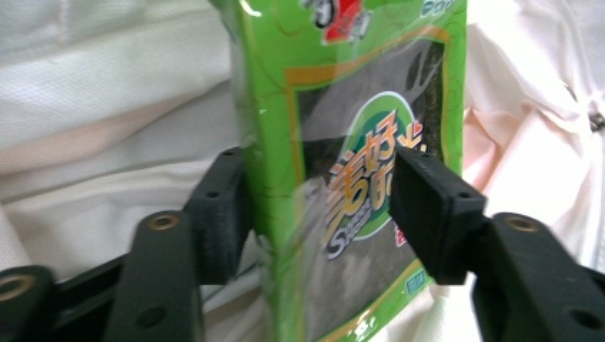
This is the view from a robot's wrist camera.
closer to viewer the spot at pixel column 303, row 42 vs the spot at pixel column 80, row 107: The spot at pixel column 303, row 42.
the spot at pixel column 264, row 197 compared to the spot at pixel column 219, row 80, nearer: The spot at pixel column 264, row 197.
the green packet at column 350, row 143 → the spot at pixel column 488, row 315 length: 5.0 centimeters.
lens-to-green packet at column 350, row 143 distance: 8.3 centimeters.
